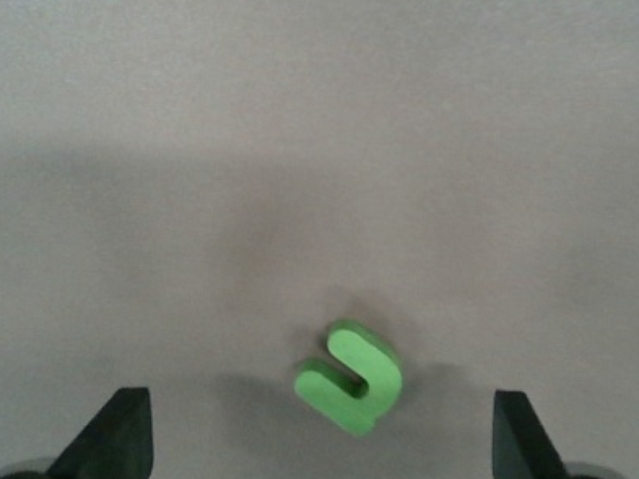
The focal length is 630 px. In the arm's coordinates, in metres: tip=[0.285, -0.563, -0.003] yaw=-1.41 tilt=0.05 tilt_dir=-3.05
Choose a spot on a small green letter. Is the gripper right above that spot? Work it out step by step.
Small green letter: pixel (352, 377)
Going straight down, the gripper lands at: (323, 416)
Gap right in the picture: about 0.008 m
Gap up in the picture: about 0.012 m
Picture right, in the arm's axes = (cos(yaw), sin(yaw)) = (cos(-1.41), sin(-1.41)) = (0.160, -0.987)
Picture up, in the arm's axes = (-sin(yaw), cos(yaw)) = (0.987, 0.160)
Move = gap right * picture right + gap up * picture up = 0.008 * (0.160, -0.987) + 0.012 * (0.987, 0.160) = (0.013, -0.006) m
Goal = tip + move = (0.285, -0.563) + (0.013, -0.006) = (0.298, -0.569) m
Distance to move = sqrt(0.013^2 + (-0.006)^2) = 0.014 m
Lined up (within 0.02 m)? 0.014 < 0.02, so yes
